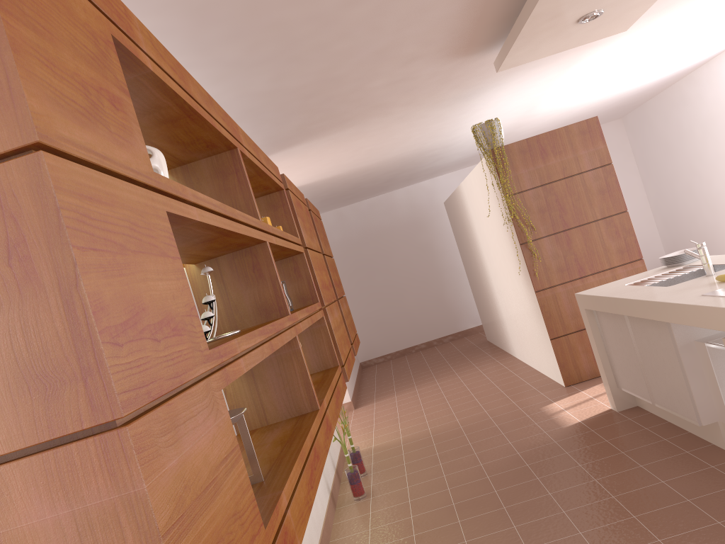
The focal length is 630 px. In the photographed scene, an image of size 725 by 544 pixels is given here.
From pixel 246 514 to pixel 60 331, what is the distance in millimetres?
493

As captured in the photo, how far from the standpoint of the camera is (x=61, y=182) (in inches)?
30.1

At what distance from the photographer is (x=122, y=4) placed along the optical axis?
4.22 ft

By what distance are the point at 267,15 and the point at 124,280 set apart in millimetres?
2112

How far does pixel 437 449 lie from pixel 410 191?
19.3 ft

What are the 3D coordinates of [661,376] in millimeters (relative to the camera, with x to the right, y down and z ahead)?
(1562, 545, 3278)

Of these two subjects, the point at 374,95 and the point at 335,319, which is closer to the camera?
the point at 335,319

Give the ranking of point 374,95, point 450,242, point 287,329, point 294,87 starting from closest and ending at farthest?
point 287,329
point 294,87
point 374,95
point 450,242

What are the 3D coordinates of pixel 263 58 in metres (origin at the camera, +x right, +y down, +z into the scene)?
(-0.49, -1.05, 3.10)

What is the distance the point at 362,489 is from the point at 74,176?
3.48m

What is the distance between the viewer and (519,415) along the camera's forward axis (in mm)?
4666

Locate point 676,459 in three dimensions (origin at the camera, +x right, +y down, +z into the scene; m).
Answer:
(1.55, 0.92, 3.09)

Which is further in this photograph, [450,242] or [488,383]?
[450,242]

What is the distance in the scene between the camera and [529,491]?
326cm

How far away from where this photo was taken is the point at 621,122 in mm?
9701

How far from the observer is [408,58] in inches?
149

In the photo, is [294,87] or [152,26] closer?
[152,26]

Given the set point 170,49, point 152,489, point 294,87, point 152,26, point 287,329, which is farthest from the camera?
point 294,87

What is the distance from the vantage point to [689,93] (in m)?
7.71

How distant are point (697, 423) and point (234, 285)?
233cm

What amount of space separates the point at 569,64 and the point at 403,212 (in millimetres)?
4765

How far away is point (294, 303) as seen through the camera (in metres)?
3.22

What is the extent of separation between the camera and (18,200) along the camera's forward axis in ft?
2.43
